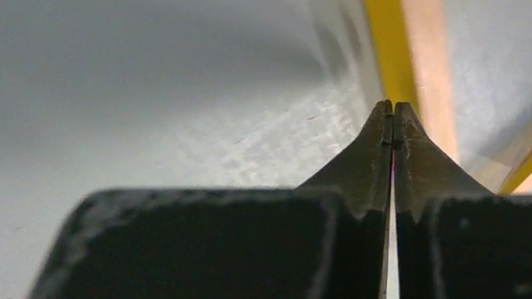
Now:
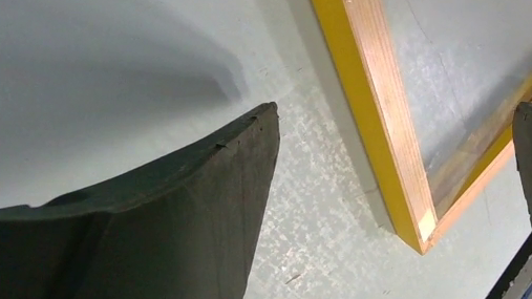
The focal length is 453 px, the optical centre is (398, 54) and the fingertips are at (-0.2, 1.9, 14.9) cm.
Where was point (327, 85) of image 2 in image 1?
[368, 83]
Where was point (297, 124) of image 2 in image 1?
[331, 124]
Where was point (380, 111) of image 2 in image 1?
[422, 107]
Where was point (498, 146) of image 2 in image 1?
out of view
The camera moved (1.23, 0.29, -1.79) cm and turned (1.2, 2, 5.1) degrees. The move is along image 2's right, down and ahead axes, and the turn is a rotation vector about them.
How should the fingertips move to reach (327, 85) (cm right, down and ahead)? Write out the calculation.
Match in image 1: (368, 83)
Lens distortion: small
Corrected for the turn = (368, 83) rotated by (-1.2, -2, -5.1) degrees = (355, 96)
Shift in x = 355 - 327 = 28 px
Pixels from centre = 355 - 398 = -43 px
Depth = (focal length × move right - pixels from centre × move ahead) / shift = (453 × 1.23 - (-43) × (-1.79)) / 28 = (557.19 - 76.97) / 28 = 480.22 / 28 = 17.2 cm
Right of the camera = (x - centre x) × depth / focal length = (327 - 398) × 17.2 / 453 = -2.7 cm
Down from the camera = (y - centre y) × depth / focal length = (85 - 54) × 17.2 / 453 = 1.2 cm
From the fingertips = (right, down, depth) - fingertips = (-2.7, 1.2, 17.2) - (-0.2, 1.9, 14.9) = (-2.5, -0.7, 2.3) cm
Would the fingertips close on that exact spot? no
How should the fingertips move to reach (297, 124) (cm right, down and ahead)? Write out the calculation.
Match in image 1: (331, 124)
Lens distortion: small
Corrected for the turn = (331, 124) rotated by (-1.2, -2, -5.1) degrees = (321, 141)
Shift in x = 321 - 297 = 24 px
Pixels from centre = 321 - 398 = -77 px
Depth = (focal length × move right - pixels from centre × move ahead) / shift = (453 × 1.23 - (-77) × (-1.79)) / 24 = (557.19 - 137.83) / 24 = 419.36 / 24 = 17.5 cm
Right of the camera = (x - centre x) × depth / focal length = (297 - 398) × 17.5 / 453 = -3.9 cm
Down from the camera = (y - centre y) × depth / focal length = (124 - 54) × 17.5 / 453 = 2.7 cm
From the fingertips = (right, down, depth) - fingertips = (-3.9, 2.7, 17.5) - (-0.2, 1.9, 14.9) = (-3.7, 0.8, 2.6) cm
Would the fingertips close on that exact spot? no
